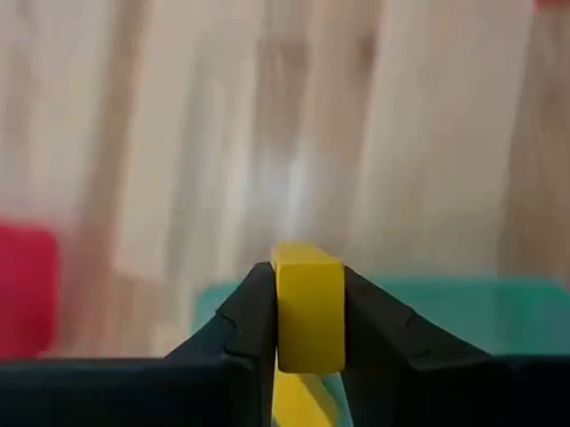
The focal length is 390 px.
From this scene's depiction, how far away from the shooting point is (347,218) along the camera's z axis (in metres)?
0.264

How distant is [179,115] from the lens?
0.932ft

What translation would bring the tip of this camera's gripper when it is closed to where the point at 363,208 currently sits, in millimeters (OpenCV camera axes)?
(49, -24, 153)

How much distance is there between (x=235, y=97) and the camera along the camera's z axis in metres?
0.278

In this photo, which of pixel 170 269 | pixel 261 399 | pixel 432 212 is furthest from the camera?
pixel 170 269

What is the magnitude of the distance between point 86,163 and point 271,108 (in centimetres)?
15.3

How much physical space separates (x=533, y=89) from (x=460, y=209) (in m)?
0.087

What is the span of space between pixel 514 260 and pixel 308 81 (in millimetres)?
178

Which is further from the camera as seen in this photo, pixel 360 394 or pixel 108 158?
pixel 108 158

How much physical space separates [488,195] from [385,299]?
204 millimetres

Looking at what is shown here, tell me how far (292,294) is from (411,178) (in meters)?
0.198

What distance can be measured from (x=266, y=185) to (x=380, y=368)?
0.218 metres

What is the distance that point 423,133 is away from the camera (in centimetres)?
25.8

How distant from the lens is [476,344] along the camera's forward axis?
0.813 ft

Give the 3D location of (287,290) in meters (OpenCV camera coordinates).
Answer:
(0.000, 0.017, 0.083)

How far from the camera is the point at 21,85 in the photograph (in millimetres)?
306

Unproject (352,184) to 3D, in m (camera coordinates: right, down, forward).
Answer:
(0.045, -0.020, 0.264)

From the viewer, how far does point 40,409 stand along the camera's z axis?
0.034 meters

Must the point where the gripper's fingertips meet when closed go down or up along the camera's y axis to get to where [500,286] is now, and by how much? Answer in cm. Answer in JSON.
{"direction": "down", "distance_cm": 2.6}

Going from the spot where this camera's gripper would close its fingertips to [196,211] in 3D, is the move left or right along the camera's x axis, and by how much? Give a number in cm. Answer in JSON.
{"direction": "left", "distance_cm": 6.9}

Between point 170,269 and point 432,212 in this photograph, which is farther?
point 170,269

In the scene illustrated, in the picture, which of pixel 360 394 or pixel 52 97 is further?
pixel 52 97

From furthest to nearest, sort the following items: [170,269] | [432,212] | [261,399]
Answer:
[170,269], [432,212], [261,399]

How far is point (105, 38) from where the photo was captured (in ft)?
0.969

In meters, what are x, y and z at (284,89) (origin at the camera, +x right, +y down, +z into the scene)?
(-0.001, -0.088, 0.273)

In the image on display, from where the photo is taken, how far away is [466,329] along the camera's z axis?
24.9 centimetres

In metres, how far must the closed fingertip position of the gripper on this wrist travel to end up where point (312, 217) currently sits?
0.159
